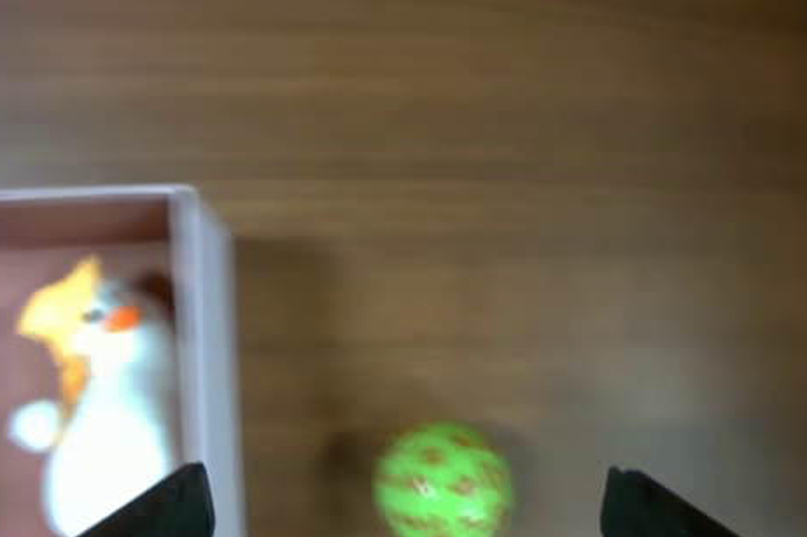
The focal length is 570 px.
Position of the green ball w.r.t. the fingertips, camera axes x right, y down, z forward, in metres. [0.011, 0.056, 0.168]
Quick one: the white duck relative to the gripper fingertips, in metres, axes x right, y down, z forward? [-0.127, 0.036, 0.139]
